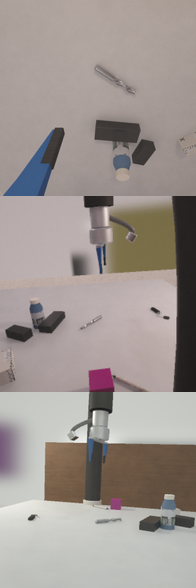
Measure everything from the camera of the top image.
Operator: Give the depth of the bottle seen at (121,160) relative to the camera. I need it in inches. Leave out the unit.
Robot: 12.7
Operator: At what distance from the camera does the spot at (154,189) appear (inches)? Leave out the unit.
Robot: 21.3
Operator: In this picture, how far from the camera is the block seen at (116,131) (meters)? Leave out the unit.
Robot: 0.343
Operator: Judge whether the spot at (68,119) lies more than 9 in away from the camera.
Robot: yes
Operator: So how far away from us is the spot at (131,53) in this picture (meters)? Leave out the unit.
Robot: 0.264
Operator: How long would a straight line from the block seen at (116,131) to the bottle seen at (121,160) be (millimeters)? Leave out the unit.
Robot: 66
